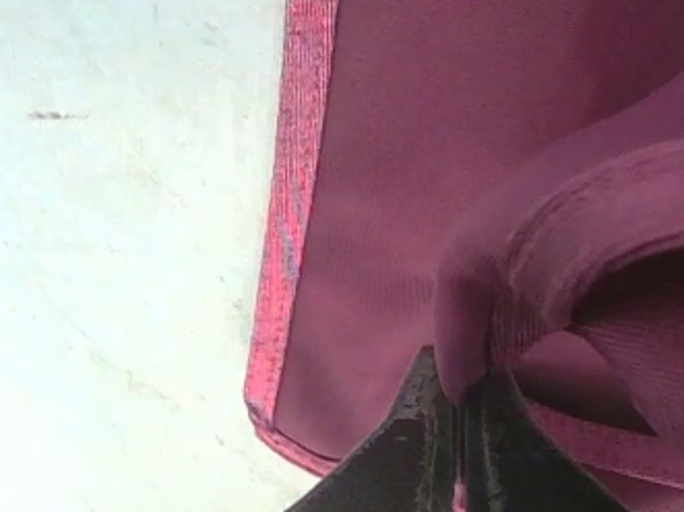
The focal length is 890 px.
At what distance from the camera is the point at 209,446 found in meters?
0.280

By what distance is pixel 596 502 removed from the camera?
82 mm

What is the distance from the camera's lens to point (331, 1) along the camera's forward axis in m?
0.153

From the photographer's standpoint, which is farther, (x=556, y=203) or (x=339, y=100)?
(x=339, y=100)

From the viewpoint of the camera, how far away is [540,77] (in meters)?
0.144

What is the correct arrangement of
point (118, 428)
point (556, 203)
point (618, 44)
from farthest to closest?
point (118, 428) → point (618, 44) → point (556, 203)

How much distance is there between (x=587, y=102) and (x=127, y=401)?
18.9 centimetres

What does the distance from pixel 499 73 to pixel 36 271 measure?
0.157 m

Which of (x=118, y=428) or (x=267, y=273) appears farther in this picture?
(x=118, y=428)

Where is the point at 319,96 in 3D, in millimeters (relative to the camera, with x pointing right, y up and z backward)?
(-4, 30, -168)

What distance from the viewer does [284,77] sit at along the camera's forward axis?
0.169 metres

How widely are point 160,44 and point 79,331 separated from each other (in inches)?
4.54

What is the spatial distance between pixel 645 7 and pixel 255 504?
216 mm

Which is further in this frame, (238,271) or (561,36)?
(238,271)

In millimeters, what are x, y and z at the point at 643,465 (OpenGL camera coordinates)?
(63, -43, -178)

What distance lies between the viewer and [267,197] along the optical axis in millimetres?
194

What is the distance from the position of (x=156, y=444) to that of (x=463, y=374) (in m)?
0.192

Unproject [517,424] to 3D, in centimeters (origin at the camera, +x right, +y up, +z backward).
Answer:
(2.1, -2.0, -10.5)

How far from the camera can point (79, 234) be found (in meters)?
0.234

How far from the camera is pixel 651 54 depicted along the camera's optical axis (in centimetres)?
13.3

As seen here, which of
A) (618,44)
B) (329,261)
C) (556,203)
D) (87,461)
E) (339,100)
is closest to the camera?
(556,203)

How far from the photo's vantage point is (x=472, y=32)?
0.473ft

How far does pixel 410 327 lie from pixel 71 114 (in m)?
0.088
